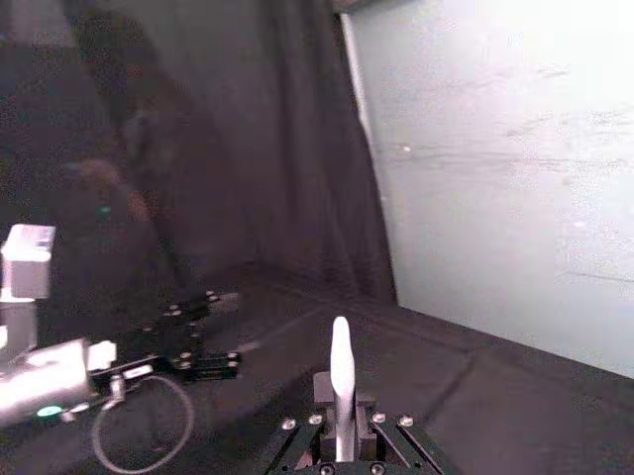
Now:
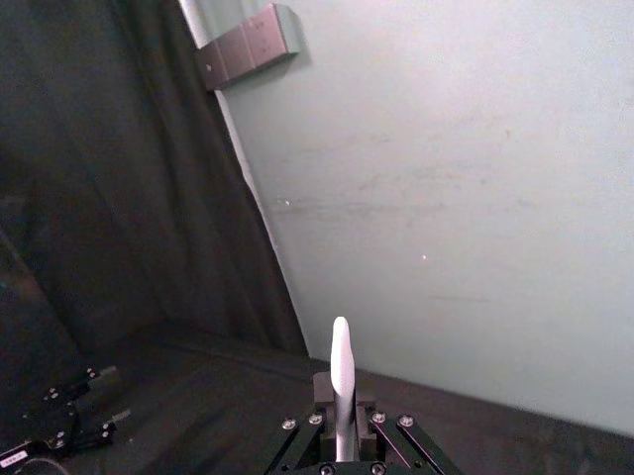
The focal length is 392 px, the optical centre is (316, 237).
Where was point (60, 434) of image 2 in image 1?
[186, 355]
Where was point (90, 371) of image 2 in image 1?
[211, 294]
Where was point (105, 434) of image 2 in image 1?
[232, 364]
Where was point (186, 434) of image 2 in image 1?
[304, 381]
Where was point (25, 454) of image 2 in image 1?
[149, 369]
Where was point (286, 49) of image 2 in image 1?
out of view
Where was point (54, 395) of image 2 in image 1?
[177, 312]
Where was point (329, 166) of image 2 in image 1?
[470, 107]
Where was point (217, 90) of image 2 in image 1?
[343, 13]
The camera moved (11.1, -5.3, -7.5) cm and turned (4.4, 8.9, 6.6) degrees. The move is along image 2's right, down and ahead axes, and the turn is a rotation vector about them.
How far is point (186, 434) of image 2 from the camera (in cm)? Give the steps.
In image 1: (304, 381)
Lens distortion: small
Without the rotation = (304, 381) rotated by (-4.4, -8.9, -6.6) degrees = (260, 423)
Parallax in x = 260 - 186 = 74 px
Pixels from centre = 260 - 316 = -56 px
Depth = (focal length · move right - pixels from centre · move ahead) / parallax = (392 · 11.1 - (-56) · (-7.5)) / 74 = (4351.2 - 420) / 74 = 3931.2 / 74 = 53.1 cm
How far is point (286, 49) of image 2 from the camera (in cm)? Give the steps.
In image 1: out of view, so can't triangulate
Estimated depth ≈ 73.0 cm
